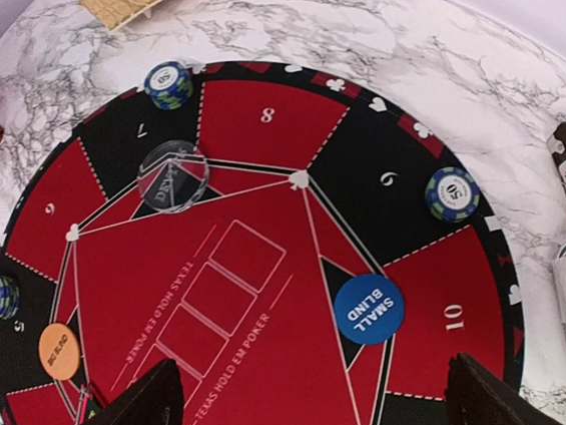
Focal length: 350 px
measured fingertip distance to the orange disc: 254 mm
